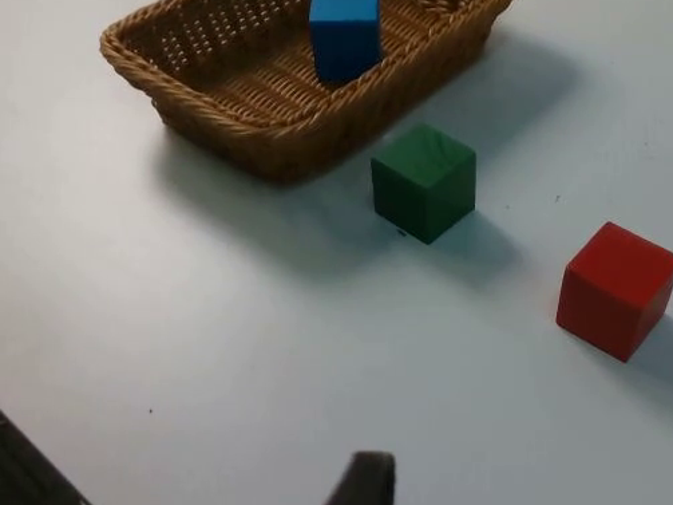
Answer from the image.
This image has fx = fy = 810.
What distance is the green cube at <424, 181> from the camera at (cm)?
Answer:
Maybe 50.6 centimetres.
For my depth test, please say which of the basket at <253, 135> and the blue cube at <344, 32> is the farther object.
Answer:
The blue cube is farther.
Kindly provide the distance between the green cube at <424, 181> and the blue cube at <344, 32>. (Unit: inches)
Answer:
6.7 inches or so.
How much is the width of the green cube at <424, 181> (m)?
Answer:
About 0.080 metres.
